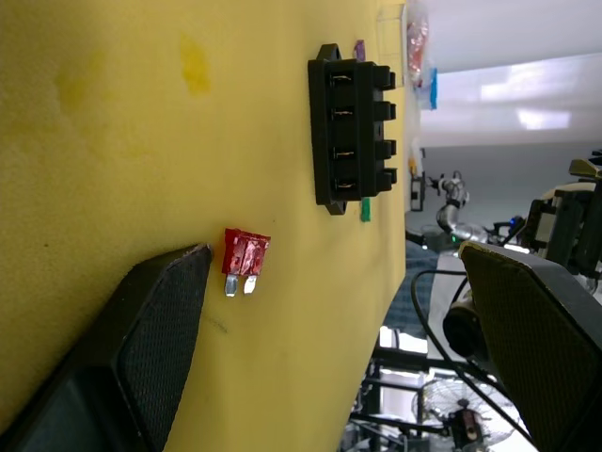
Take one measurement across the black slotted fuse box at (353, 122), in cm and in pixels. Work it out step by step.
Physical span ≈ 6.3 cm
Edge pixels: (351, 59), (357, 201)
Span in pixels = √((357 - 351)² + (201 - 59)²) = 142 px
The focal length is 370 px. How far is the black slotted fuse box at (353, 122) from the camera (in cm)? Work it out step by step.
Distance from the camera = focal length · physical span / span in pixels = 370 · 6.3 / 142 = 16.4 cm
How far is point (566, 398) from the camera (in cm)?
6.1
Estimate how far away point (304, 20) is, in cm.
15.6
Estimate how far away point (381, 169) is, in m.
0.183
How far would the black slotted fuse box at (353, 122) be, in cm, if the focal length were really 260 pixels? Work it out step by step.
Distance from the camera = focal length · physical span / span in pixels = 260 · 6.3 / 142 = 11.5 cm
